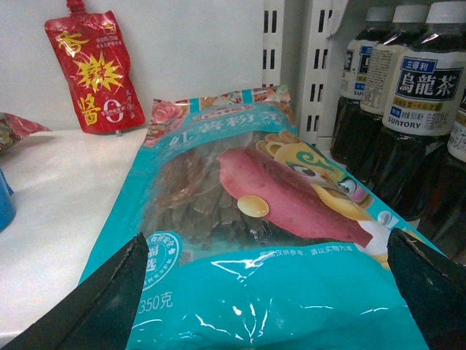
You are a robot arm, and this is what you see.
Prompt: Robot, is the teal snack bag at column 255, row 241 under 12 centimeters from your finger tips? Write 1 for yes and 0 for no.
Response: 1

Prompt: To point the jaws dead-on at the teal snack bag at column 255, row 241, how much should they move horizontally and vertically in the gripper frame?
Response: right: 0.1 centimeters, down: 3.7 centimeters

